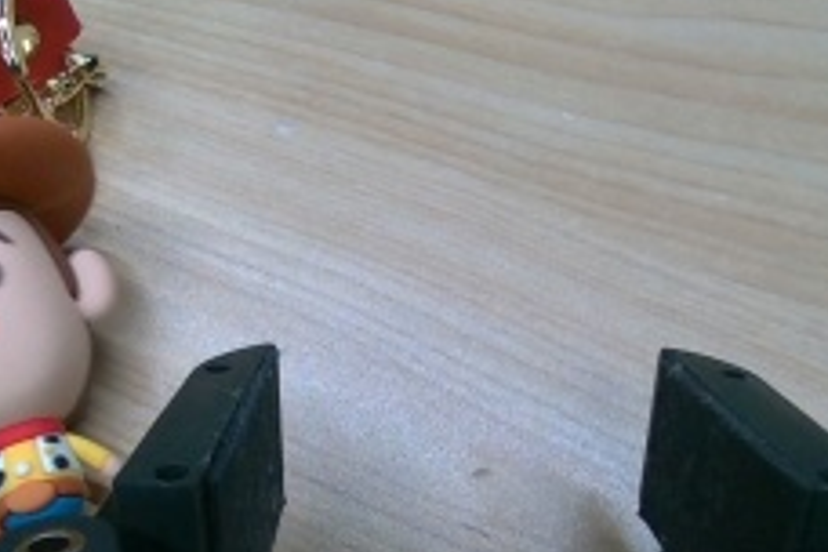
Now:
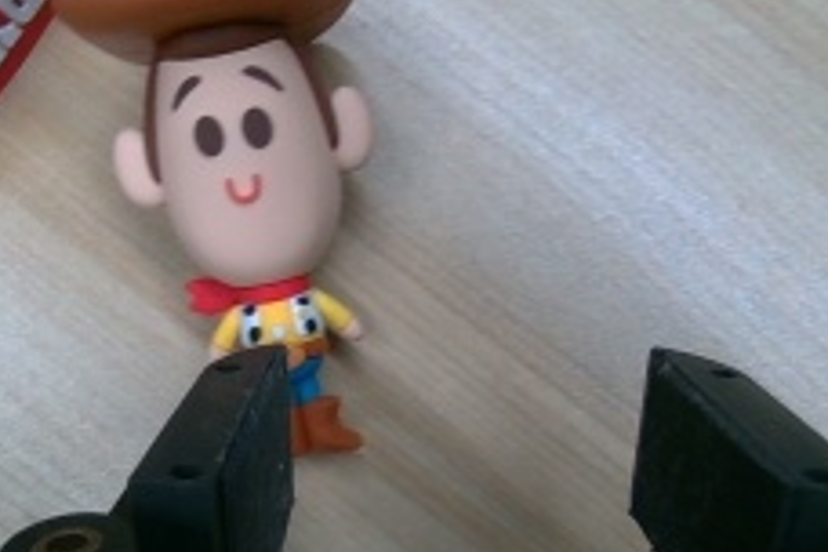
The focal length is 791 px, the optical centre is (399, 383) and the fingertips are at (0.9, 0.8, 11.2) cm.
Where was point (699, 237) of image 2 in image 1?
[451, 329]
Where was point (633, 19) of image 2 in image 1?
[355, 181]
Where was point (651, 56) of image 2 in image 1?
[377, 203]
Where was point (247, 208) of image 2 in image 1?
out of view
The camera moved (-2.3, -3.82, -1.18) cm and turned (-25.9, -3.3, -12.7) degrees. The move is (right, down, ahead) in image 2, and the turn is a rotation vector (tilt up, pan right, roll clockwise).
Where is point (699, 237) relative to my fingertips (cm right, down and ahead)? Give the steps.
In image 1: (451, 329)
Lens distortion: small
With the camera's turn undone = (451, 329) rotated by (25.9, 3.3, 12.7) degrees = (565, -47)
Shift in y = -47 - 237 = -284 px
Pixels from centre = -47 - 383 = -430 px
Depth = (focal length * move down - pixels from centre * move ahead) / shift = (791 * (-3.82) - (-430) * (-1.18)) / (-284) = (-3021.62 - 507.4) / (-284) = -3529.02 / (-284) = 12.4 cm
Right of the camera = (x - centre x) * depth / focal length = (699 - 399) * 12.4 / 791 = 4.7 cm
Down from the camera = (y - centre y) * depth / focal length = (237 - 383) * 12.4 / 791 = -2.3 cm
Offset = (right, down, depth) - fingertips = (4.7, -2.3, 12.4) - (0.9, 0.8, 11.2) = (3.8, -3.1, 1.2) cm
Would closing now pinch that exact spot? no
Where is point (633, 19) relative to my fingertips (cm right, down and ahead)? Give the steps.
In image 1: (355, 181)
Lens distortion: small
With the camera's turn undone = (355, 181) rotated by (25.9, 3.3, 12.7) degrees = (501, -284)
Shift in y = -284 - 19 = -303 px
Pixels from centre = -284 - 383 = -667 px
Depth = (focal length * move down - pixels from centre * move ahead) / shift = (791 * (-3.82) - (-667) * (-1.18)) / (-303) = (-3021.62 - 787.06) / (-303) = -3808.68 / (-303) = 12.6 cm
Right of the camera = (x - centre x) * depth / focal length = (633 - 399) * 12.6 / 791 = 3.7 cm
Down from the camera = (y - centre y) * depth / focal length = (19 - 383) * 12.6 / 791 = -5.8 cm
Offset = (right, down, depth) - fingertips = (3.7, -5.8, 12.6) - (0.9, 0.8, 11.2) = (2.8, -6.6, 1.4) cm
Would closing now pinch that exact spot? no
